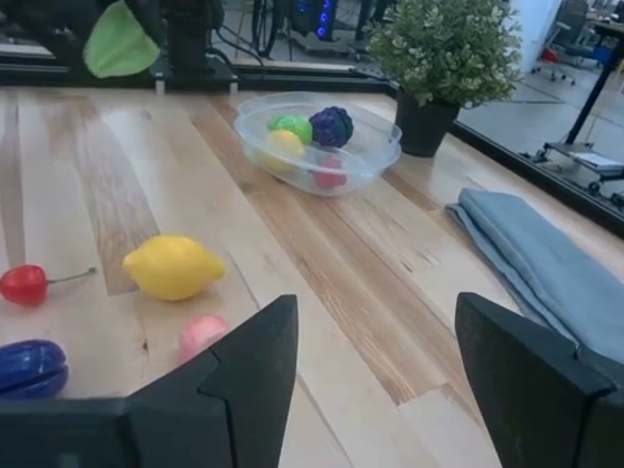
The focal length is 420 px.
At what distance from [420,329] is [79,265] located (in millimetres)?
245

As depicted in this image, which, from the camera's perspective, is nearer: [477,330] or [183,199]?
[477,330]

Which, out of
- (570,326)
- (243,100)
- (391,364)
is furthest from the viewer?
(243,100)

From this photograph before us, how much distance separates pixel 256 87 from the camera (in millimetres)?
684

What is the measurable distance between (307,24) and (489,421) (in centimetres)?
397.6

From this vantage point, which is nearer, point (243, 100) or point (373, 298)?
point (373, 298)

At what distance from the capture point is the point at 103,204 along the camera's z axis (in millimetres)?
367

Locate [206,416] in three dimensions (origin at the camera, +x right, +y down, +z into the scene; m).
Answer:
(-0.013, 0.023, 0.054)

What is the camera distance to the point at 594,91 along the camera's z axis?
3.042 meters

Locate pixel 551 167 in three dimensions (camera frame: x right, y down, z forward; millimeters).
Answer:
(1785, -498, 3029)

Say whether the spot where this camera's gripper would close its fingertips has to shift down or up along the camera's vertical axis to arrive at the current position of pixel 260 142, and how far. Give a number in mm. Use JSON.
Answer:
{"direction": "up", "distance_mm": 112}

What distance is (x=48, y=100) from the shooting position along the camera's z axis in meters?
0.519

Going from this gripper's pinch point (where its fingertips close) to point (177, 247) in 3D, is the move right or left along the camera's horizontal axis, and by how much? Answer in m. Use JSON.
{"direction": "left", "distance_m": 0.102}

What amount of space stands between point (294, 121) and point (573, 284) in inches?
12.68

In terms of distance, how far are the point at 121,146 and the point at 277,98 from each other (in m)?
0.275

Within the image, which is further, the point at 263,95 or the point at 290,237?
the point at 263,95

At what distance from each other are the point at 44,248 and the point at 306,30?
376.4 centimetres

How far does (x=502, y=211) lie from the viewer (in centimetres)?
42.5

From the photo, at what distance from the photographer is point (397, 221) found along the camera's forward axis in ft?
1.389

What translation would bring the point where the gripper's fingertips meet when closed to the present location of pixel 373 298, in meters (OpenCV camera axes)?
(0.030, 0.031, 0.216)

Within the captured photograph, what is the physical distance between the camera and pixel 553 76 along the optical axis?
173.02 inches

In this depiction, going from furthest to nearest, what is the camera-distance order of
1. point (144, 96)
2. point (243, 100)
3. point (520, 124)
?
1. point (520, 124)
2. point (243, 100)
3. point (144, 96)

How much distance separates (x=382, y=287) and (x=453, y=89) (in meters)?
0.279

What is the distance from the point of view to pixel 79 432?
0.120ft

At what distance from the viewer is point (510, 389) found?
0.077m

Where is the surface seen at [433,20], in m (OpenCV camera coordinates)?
(0.132, -0.232, 0.451)

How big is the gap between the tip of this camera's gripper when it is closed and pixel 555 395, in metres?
0.050
